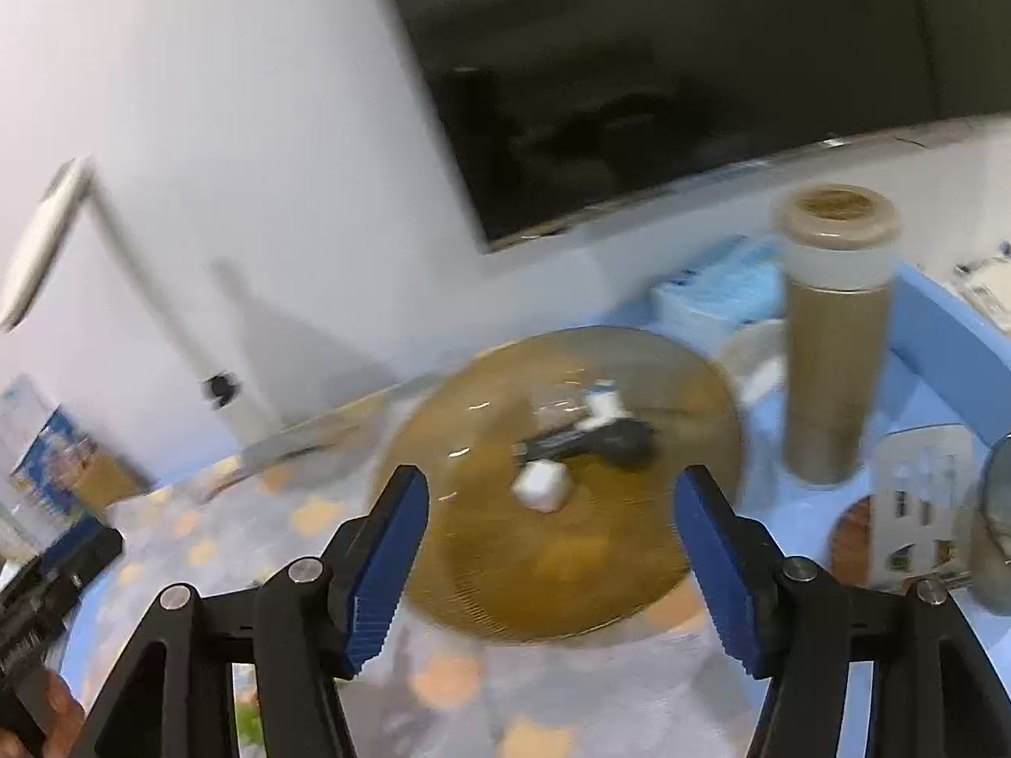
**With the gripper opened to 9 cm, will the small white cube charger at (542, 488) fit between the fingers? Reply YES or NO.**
YES

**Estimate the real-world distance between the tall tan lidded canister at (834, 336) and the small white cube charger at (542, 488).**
23.5 cm

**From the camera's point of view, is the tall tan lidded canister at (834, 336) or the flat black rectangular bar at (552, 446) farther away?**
the flat black rectangular bar

